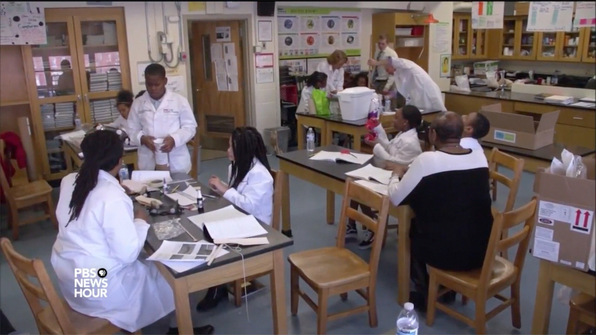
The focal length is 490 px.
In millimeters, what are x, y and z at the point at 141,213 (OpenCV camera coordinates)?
(-772, 228, 2404)

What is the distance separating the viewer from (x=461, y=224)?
7.77ft

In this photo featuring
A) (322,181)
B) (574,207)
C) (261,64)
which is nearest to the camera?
(574,207)

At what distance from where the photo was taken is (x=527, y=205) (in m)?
2.24

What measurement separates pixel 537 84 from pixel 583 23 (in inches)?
118

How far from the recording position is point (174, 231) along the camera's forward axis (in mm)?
2234

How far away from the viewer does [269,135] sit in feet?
20.7

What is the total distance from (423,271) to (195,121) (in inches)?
77.8

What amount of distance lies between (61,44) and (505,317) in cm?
490

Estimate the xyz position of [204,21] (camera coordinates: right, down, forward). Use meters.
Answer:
(-1.20, -1.87, 6.23)

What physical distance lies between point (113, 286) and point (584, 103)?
16.5 feet

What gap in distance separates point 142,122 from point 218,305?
1.54 meters

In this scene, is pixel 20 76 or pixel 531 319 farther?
pixel 20 76

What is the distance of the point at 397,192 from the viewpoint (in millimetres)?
2484

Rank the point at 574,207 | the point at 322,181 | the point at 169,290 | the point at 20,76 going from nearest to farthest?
the point at 574,207, the point at 169,290, the point at 322,181, the point at 20,76

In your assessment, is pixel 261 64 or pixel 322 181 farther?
pixel 261 64

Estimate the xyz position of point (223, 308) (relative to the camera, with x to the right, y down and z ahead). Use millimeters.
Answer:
(-428, 812, 2803)

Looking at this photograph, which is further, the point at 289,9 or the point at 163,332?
the point at 289,9

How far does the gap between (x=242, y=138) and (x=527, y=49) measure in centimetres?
747

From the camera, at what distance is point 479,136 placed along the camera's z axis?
130 inches

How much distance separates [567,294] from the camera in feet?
7.23

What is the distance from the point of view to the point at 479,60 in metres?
9.28

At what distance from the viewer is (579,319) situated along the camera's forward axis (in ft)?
6.69
